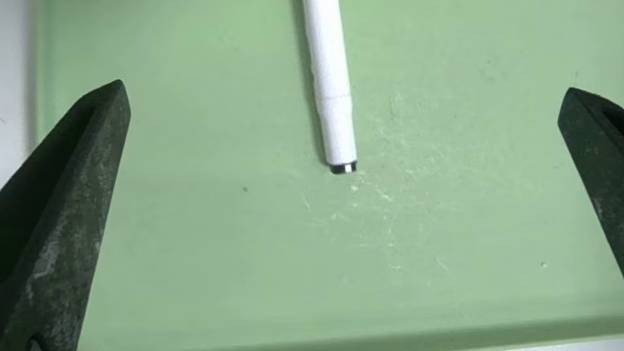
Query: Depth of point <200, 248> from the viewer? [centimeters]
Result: About 28 cm.
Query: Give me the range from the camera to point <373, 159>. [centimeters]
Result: About 29 cm.
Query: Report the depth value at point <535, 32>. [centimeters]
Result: About 30 cm.
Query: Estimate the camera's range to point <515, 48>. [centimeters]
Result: About 30 cm.
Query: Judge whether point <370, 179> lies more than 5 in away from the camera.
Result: Yes.
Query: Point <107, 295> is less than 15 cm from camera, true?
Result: No.
